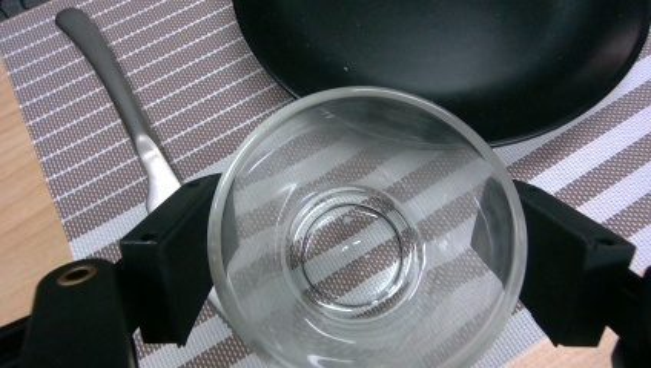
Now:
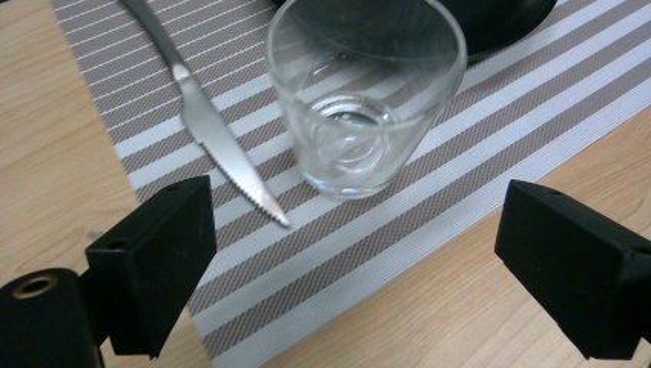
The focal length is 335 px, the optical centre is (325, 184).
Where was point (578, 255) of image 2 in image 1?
on the gripper
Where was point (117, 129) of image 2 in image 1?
[73, 220]
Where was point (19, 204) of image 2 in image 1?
out of view
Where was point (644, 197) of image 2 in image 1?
out of view
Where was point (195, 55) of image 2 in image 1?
[166, 119]
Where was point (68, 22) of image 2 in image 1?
[18, 73]
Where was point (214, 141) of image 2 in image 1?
hidden
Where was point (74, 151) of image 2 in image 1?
[22, 248]
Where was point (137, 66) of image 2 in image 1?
[97, 134]
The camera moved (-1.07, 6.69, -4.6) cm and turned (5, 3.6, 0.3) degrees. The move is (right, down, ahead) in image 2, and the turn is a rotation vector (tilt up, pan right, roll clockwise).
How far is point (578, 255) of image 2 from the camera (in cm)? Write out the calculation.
Same point in image 1: it moves with the camera, so can't triangulate
Estimated depth ~ 7.1 cm
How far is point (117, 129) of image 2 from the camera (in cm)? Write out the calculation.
Same point in image 1: (73, 220)
Lens distortion: small
Corrected for the turn = (73, 220) rotated by (-5, -3.6, -0.3) degrees = (35, 254)
Shift in y = 254 - 129 = 125 px
Pixels from centre = 254 - 184 = 70 px
Depth = (focal length * move down - pixels from centre * move ahead) / shift = (335 * 6.69 - 70 * (-4.6)) / 125 = (2241.15 - (-322)) / 125 = 2563.15 / 125 = 20.5 cm
